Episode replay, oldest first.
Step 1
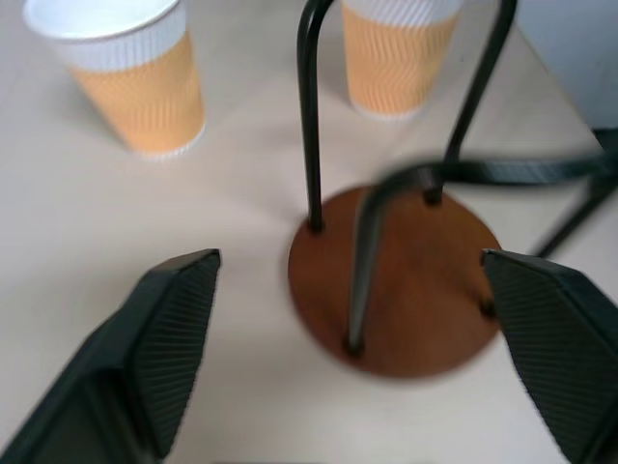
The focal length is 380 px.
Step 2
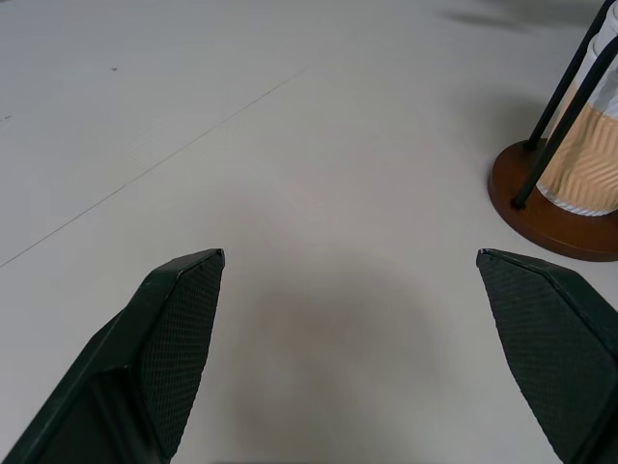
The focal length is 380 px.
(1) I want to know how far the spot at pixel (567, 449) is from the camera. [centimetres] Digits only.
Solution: 7
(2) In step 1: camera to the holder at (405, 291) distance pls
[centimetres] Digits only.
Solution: 18
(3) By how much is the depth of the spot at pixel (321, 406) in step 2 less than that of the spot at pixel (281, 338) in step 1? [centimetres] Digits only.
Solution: 4
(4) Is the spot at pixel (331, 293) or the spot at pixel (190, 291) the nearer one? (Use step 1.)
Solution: spot at pixel (190, 291)
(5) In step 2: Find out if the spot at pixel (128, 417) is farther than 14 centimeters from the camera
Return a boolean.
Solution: false
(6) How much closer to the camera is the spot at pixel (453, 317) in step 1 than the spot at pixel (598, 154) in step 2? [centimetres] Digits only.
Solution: 3
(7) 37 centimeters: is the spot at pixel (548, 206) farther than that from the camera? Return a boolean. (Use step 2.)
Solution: false
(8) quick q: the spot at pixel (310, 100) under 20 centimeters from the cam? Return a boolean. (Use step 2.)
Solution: false
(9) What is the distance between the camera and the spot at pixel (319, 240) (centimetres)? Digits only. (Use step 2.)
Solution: 22
